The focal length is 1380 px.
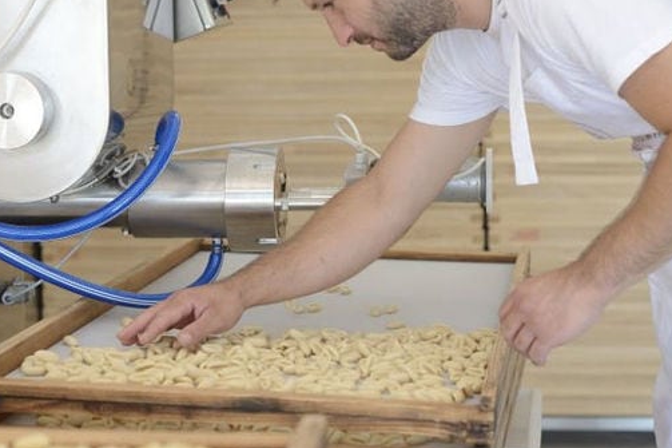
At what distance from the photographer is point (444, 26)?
1926 millimetres

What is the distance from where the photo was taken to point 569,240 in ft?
12.7

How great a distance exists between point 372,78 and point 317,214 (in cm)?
168

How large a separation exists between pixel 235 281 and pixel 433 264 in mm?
681

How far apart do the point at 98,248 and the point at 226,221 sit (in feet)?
6.56

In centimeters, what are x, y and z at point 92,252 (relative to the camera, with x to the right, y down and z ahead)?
(-71, 8, 401)

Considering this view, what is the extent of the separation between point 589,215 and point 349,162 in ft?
2.25

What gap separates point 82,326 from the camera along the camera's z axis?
82.1 inches

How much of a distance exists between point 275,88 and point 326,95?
0.48 ft

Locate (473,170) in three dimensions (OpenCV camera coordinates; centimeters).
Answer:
(23, -9, 233)

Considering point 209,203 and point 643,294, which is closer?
point 209,203

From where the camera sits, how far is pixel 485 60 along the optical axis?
211cm

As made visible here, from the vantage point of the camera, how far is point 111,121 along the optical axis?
6.12 ft

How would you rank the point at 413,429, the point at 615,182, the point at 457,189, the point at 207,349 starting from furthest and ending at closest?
the point at 615,182 > the point at 457,189 > the point at 207,349 > the point at 413,429

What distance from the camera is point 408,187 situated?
7.24ft

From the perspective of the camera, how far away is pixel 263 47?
3873 mm

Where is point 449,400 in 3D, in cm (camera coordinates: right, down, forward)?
(13, 20, 160)

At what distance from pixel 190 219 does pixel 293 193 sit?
25 centimetres

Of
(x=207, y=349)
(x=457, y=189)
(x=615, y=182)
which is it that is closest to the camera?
(x=207, y=349)

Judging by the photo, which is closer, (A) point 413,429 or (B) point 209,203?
(A) point 413,429

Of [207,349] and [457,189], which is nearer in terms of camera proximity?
[207,349]

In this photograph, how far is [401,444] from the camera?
1.58 meters

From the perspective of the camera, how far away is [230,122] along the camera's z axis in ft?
12.8
